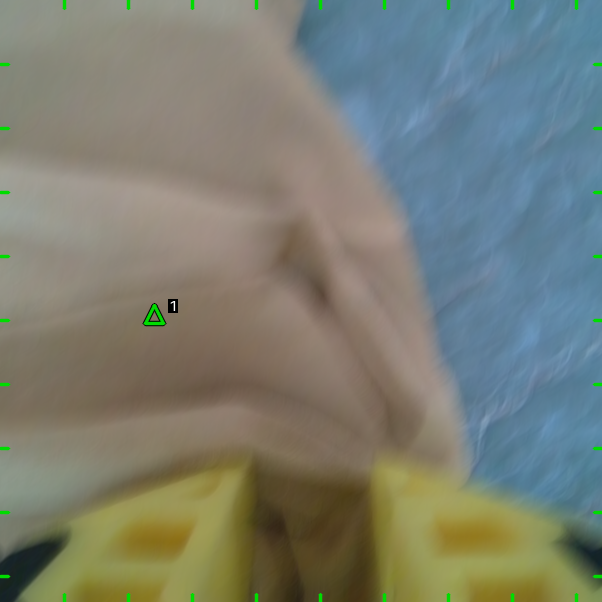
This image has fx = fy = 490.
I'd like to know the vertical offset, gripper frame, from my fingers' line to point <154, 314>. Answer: Looks like 0.026 m up.
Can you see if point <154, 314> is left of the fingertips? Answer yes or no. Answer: Yes.
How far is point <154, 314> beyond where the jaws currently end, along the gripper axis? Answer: It's 0.018 m.
